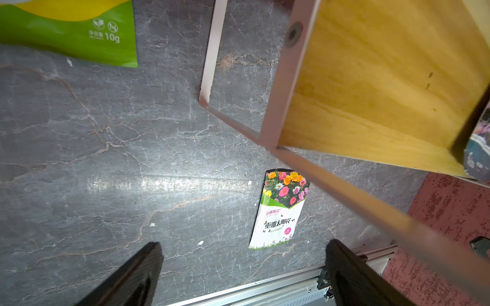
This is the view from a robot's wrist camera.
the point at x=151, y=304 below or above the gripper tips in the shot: below
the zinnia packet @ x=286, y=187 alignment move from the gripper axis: 7.6 cm right and 9.8 cm down
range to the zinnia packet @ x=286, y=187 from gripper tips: 21.7 cm
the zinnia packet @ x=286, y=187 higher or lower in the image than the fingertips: higher
